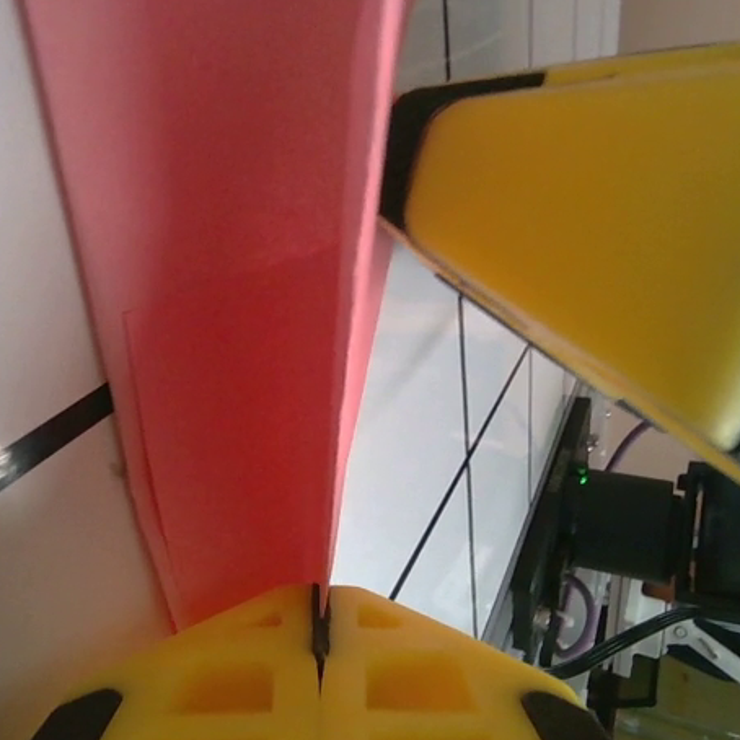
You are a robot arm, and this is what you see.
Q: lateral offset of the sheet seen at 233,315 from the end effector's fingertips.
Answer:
11 millimeters to the left.
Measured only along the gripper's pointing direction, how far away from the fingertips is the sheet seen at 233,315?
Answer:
8 millimeters.
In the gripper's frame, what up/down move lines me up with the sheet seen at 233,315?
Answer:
44 millimeters up.
